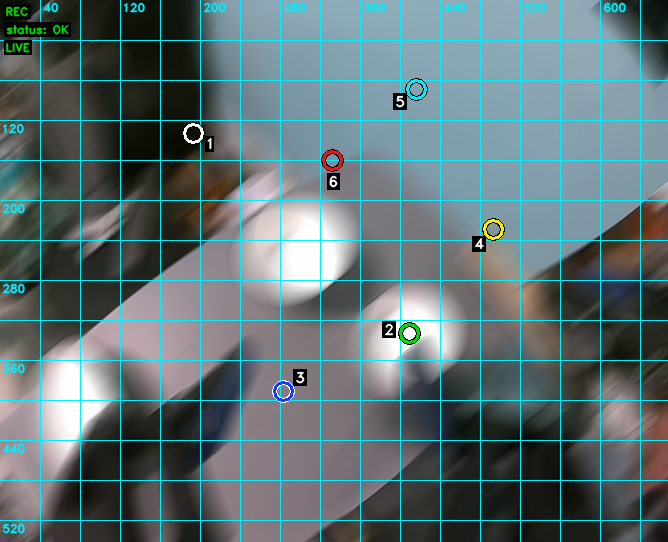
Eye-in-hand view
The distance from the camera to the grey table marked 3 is 273mm.
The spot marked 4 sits 336mm from the camera.
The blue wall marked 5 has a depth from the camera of 293mm.
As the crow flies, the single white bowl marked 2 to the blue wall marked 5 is 319mm.
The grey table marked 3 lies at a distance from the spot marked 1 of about 1040mm.
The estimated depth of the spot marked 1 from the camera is 877mm.
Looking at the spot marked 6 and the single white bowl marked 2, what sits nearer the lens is the single white bowl marked 2.
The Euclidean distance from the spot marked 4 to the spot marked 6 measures 351mm.
